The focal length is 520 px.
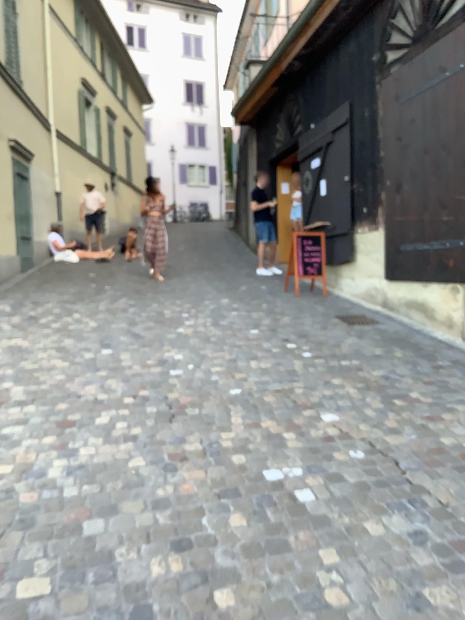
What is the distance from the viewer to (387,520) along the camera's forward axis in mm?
2197

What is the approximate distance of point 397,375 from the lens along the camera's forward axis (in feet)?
13.2

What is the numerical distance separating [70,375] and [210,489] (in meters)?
1.96

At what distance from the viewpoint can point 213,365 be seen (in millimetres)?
4273

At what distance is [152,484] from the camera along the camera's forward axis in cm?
246

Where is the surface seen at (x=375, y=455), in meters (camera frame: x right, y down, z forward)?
(0.76, 0.80, 2.75)

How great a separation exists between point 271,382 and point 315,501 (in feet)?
5.17

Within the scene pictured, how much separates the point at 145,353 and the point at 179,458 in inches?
76.8

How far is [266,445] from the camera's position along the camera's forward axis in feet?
9.44

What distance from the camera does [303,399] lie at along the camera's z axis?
3553mm

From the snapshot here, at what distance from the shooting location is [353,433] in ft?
9.92

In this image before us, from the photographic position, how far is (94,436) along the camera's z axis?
296 centimetres

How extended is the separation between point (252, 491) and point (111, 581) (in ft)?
2.56

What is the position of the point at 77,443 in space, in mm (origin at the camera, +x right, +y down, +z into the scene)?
(-844, 767, 2873)

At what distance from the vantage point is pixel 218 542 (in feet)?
6.74

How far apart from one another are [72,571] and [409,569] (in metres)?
1.22

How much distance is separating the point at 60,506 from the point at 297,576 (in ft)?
3.49

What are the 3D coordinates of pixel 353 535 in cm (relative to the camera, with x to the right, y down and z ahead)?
(49, 93, 210)
